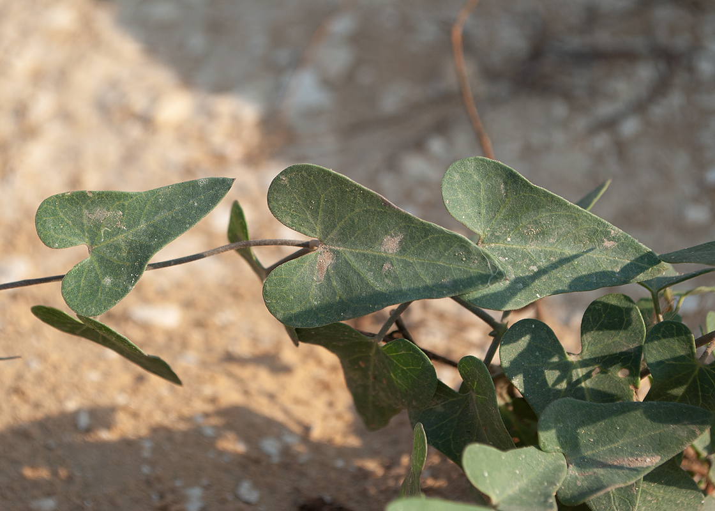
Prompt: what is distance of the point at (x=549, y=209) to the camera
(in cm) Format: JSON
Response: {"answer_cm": 17.4}

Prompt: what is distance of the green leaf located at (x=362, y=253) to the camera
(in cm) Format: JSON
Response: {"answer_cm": 17.0}

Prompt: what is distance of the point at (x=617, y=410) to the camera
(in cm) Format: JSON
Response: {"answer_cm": 16.8}

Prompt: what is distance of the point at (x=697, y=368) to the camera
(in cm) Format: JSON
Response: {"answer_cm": 17.5}

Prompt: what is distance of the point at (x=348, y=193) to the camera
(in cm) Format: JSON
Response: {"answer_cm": 17.0}

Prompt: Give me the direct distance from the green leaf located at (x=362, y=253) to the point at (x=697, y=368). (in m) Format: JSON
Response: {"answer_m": 0.081}

